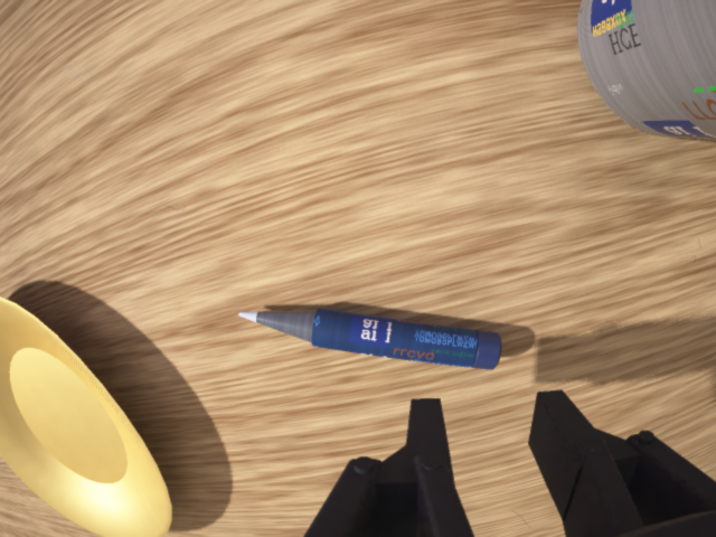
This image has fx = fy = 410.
Q1. The surface at column 114, row 430 — depth?
A1. approximately 180 mm

Q2. The surface at column 280, row 339 — depth?
A2. approximately 154 mm

Q3. The plate at column 57, row 423 — depth?
A3. approximately 187 mm

